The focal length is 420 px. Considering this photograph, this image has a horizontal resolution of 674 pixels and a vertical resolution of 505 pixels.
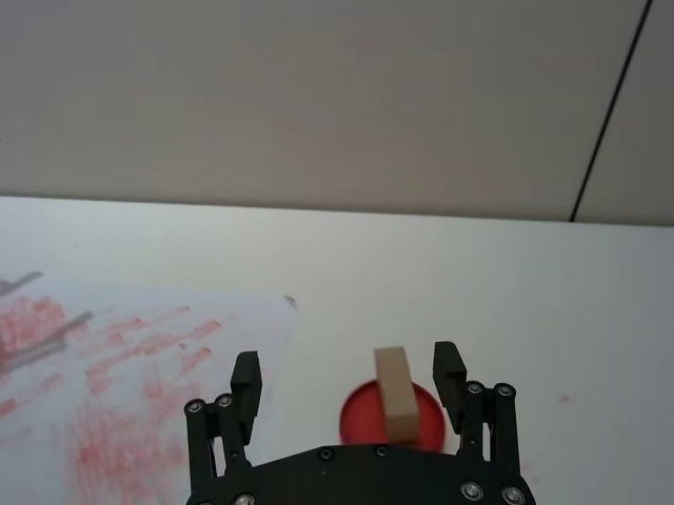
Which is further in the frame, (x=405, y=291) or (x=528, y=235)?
(x=528, y=235)

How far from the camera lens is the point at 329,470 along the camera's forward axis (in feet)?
0.337

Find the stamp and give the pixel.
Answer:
(395, 395)

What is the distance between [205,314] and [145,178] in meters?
0.216

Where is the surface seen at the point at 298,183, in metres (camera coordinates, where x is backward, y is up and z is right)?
(-0.452, 0.075, -0.044)

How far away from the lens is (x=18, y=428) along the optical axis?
25.0 centimetres

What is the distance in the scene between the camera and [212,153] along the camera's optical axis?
0.439 m

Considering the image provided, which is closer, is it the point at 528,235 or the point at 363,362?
the point at 363,362

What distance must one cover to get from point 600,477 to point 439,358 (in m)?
0.151

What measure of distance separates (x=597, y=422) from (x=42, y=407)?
351 mm

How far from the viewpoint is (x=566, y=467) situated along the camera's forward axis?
0.235 metres

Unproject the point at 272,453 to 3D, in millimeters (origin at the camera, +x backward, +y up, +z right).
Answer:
(-238, -117, -39)

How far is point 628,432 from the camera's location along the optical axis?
252 millimetres

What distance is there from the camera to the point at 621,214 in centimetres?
44.1

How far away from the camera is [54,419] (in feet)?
0.833

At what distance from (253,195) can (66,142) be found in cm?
20.8

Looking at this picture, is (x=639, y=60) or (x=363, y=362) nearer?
(x=363, y=362)

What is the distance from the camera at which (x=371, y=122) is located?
0.408 metres
